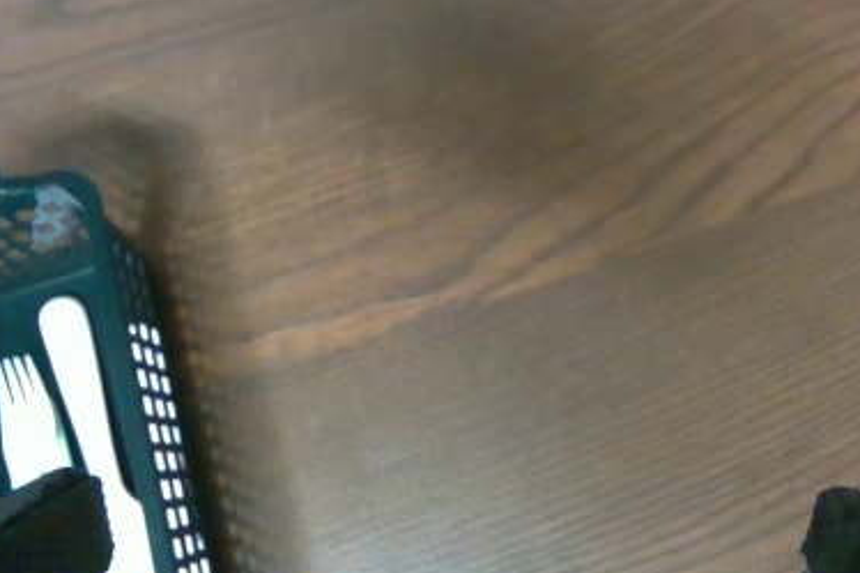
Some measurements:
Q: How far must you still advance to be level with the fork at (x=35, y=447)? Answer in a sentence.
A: Moving straight along its axis, the tool tip reaches the level of the fork at (x=35, y=447) after 219 mm.
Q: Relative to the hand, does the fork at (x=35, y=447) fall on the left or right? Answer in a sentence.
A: With respect to the fingers, the fork at (x=35, y=447) is located on the left.
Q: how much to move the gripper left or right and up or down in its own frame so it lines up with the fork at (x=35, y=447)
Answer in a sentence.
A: To line the gripper up with the fork at (x=35, y=447) in its own frame, it should move 204 mm left and 161 mm down.
